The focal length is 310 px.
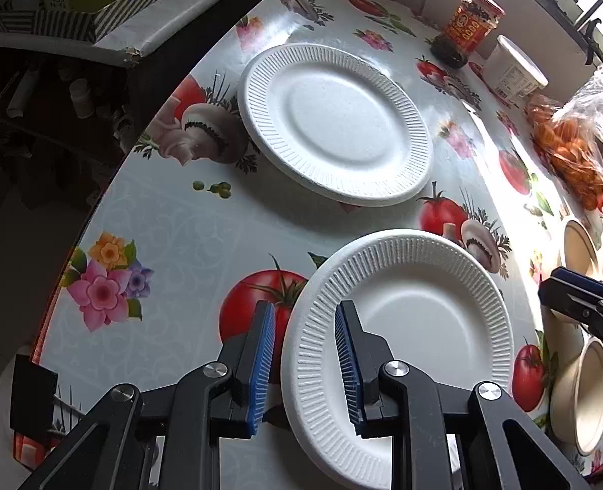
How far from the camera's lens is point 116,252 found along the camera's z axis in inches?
6.29

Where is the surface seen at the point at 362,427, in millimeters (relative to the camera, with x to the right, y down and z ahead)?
(15, 46, 67)

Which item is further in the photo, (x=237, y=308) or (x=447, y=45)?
(x=447, y=45)

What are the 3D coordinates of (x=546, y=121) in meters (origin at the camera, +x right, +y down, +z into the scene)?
(0.425, -0.208, 0.377)

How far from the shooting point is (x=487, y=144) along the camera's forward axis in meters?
0.325

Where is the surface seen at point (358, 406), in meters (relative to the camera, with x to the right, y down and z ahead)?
(0.015, 0.042, 0.071)

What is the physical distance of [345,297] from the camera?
0.184 meters

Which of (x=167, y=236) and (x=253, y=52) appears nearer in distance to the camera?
(x=167, y=236)

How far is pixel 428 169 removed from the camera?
241mm

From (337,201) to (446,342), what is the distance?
0.130m

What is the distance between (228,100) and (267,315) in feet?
0.608

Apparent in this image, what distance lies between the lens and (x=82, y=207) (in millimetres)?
728

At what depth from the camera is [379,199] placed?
21.3 cm

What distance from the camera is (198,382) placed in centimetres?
7.4

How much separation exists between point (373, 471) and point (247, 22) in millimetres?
379

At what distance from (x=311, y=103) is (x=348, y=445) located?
0.826 ft

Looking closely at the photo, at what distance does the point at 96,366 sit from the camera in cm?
13.4

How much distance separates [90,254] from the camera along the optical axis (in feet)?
0.496

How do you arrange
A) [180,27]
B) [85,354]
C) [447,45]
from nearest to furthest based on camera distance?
[85,354] → [180,27] → [447,45]

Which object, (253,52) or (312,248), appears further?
(253,52)

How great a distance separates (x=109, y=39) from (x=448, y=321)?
40.5 centimetres

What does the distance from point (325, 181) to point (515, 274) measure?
0.216m

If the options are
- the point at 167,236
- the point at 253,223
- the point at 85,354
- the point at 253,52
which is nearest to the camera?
the point at 85,354
